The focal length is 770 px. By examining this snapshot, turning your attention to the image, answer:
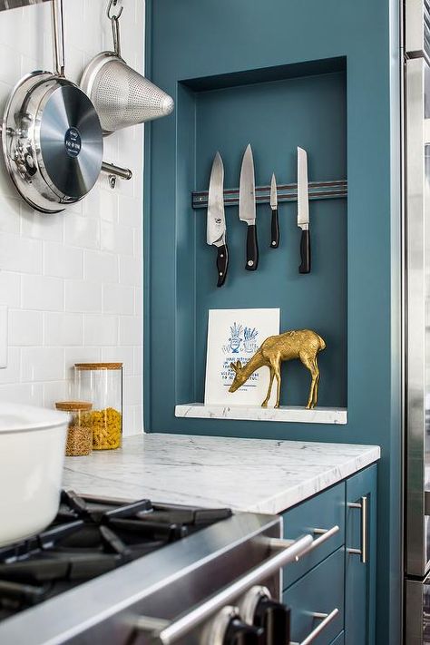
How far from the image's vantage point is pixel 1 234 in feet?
5.94

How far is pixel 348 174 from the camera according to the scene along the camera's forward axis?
7.29 feet

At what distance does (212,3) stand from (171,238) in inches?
28.8

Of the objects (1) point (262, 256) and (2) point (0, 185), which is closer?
(2) point (0, 185)

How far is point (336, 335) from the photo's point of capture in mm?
2324

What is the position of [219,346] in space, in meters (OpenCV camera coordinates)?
(0.01, 0.07, 2.45)

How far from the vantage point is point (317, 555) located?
166 centimetres

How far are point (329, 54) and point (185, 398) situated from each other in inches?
43.9

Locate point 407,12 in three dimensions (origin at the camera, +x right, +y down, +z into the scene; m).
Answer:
(0.57, -0.91, 2.29)

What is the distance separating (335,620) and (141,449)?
0.62m

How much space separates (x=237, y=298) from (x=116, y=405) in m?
0.61

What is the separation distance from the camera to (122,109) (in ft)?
6.96

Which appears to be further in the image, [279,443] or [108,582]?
[279,443]

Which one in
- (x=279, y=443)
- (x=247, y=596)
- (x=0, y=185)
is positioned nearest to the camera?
(x=247, y=596)

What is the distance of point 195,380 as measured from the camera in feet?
8.22

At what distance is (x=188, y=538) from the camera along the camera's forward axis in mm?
1103

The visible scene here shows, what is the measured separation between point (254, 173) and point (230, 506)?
54.2 inches

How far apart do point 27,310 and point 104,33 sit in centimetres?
89

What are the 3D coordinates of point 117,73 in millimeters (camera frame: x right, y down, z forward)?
(-268, -683, 2129)

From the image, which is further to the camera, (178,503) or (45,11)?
(45,11)

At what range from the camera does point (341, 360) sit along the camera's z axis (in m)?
2.31

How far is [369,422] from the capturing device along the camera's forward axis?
7.06ft

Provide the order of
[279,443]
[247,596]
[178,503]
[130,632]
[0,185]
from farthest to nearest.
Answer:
1. [279,443]
2. [0,185]
3. [178,503]
4. [247,596]
5. [130,632]
